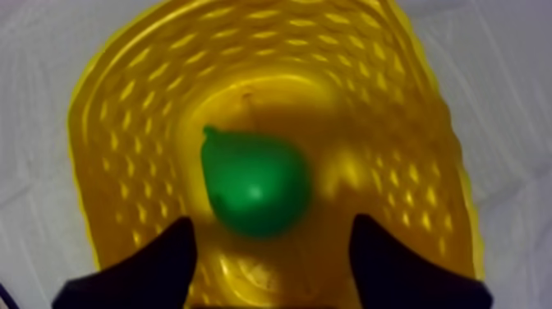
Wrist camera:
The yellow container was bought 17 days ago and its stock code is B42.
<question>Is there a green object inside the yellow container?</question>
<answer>Yes, there is a green object inside the yellow container.</answer>
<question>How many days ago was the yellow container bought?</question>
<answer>The yellow container was bought 17 days ago.</answer>
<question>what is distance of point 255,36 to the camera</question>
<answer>Roughly 19.6 centimeters.</answer>
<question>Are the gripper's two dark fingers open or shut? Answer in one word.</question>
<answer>Open</answer>
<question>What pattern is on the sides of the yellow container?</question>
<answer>Rows of small slanted ovals</answer>
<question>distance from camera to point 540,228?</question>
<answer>Its depth is about 22.3 centimeters.</answer>
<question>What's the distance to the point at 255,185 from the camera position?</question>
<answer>Somewhere near 19.0 centimeters.</answer>
